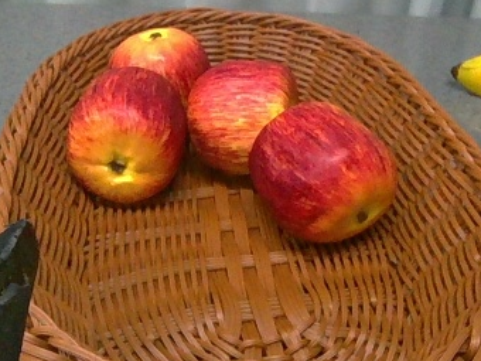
Input: With x increasing rightward, is the step dx from the image centre to the streaked apple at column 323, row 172 positive?
A. no B. yes
Output: B.
Input: If a curtain were drawn across the photo starting from the right edge, would the streaked apple be hidden before the centre is?
A. yes B. no
Output: A.
